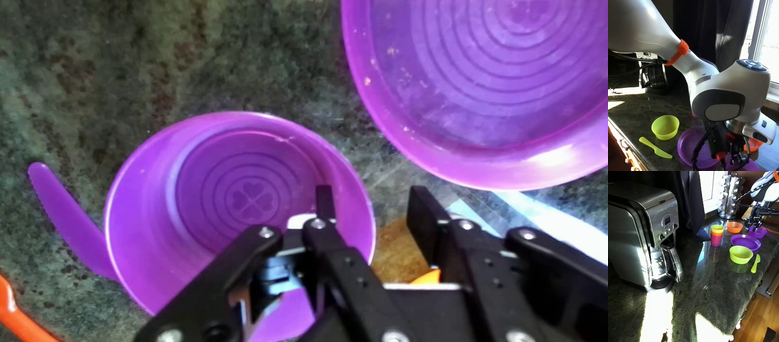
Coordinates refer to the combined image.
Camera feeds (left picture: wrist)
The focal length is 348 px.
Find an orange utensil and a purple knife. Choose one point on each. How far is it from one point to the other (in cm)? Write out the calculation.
Orange utensil: at (19, 314), depth ≈ 21.6 cm
Purple knife: at (71, 223), depth ≈ 19.6 cm
Gap in the image plane ≈ 7.5 cm
Depth gap = 21.6 − 19.6 = 2.0 cm
Total distance = √(gap in the image plane² + depth gap²) = √(7.5² + 2.0²) = 7.8 cm
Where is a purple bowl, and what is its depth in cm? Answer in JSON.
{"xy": [251, 199], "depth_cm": 19.8}
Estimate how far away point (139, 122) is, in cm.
18.1
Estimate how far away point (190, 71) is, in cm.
17.3
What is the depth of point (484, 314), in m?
0.076
